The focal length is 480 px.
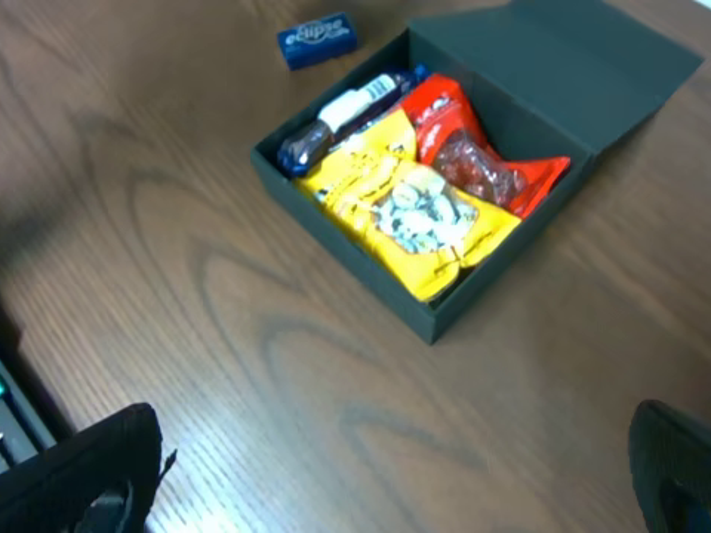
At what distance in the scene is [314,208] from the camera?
35.3 cm

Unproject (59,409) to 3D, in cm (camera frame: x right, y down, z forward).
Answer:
(-23.3, 11.3, 39.5)

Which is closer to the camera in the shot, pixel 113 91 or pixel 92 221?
pixel 92 221

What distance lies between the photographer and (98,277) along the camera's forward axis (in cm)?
43.7

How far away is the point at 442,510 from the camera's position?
33.9cm

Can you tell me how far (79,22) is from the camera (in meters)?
0.564

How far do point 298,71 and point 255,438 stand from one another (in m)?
0.363

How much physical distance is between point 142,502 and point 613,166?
1.509 feet

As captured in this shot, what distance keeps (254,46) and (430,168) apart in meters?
0.277

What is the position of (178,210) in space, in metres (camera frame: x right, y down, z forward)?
(-0.162, -0.051, 0.455)

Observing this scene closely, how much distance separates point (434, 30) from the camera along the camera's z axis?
41.5cm

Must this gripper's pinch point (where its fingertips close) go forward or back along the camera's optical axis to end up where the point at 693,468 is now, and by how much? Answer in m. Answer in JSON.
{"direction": "back", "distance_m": 0.025}

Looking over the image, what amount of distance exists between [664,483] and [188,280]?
0.401 metres

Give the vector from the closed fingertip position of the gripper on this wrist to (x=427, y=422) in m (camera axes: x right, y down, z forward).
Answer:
(0.049, 0.084, 0.267)

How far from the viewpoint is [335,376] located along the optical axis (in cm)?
38.2

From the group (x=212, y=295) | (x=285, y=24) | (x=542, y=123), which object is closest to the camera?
(x=542, y=123)

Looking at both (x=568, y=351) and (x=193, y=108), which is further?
(x=193, y=108)

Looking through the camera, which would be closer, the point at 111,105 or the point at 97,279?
the point at 97,279

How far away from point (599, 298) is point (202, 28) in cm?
49.8

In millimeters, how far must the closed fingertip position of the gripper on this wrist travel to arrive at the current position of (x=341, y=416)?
288

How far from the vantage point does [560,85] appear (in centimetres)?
41.1

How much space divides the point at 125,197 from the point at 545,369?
406mm

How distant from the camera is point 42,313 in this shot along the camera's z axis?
1.407 ft

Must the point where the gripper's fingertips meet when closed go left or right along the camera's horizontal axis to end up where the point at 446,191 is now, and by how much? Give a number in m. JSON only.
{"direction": "right", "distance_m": 0.064}

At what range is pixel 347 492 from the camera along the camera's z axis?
0.350 meters

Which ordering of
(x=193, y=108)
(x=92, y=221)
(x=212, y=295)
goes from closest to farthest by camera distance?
(x=212, y=295), (x=92, y=221), (x=193, y=108)

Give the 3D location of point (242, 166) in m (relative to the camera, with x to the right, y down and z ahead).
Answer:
(-0.107, -0.096, 0.467)
